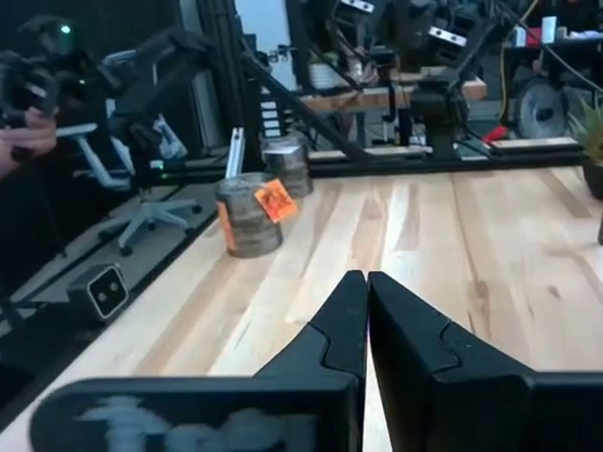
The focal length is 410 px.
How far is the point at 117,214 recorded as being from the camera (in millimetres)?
3282

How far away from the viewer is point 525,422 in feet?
0.12

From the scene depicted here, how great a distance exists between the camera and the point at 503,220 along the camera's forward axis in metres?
0.52

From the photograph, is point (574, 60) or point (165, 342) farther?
point (574, 60)

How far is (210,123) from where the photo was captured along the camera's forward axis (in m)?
3.87

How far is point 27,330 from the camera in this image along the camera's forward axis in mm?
2013

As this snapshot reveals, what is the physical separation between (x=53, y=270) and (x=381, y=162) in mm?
2531

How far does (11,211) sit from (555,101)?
383.2cm

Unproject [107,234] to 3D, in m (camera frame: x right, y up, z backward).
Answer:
(-1.367, -0.057, -3.004)

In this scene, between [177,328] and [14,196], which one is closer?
[177,328]

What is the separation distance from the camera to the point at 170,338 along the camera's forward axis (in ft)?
1.34

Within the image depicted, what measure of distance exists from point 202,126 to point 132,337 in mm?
3636

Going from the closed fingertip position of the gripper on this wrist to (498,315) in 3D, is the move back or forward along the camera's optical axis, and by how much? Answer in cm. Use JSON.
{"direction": "forward", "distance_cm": 25.3}

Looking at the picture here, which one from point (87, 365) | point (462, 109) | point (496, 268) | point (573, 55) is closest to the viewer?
point (87, 365)

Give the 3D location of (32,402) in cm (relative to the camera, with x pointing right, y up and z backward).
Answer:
(-22.7, -15.0, -36.3)

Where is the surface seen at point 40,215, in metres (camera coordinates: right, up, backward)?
(-1.606, 0.067, -2.645)

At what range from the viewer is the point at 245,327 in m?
0.41

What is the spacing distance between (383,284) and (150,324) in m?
0.39

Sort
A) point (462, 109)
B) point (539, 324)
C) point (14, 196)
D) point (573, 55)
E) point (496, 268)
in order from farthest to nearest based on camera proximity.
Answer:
1. point (573, 55)
2. point (14, 196)
3. point (462, 109)
4. point (496, 268)
5. point (539, 324)

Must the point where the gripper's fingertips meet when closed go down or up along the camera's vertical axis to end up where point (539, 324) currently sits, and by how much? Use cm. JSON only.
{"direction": "down", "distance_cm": 6.9}

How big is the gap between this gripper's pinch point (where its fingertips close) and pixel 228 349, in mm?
301

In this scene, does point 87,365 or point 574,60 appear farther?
point 574,60

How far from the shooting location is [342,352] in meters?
0.06

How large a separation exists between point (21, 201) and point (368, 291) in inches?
115.83

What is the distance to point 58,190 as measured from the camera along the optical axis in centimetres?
277.9

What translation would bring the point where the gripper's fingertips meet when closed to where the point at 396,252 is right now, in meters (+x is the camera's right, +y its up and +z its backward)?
(0.097, -0.015, -0.381)

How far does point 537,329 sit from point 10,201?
2823 millimetres
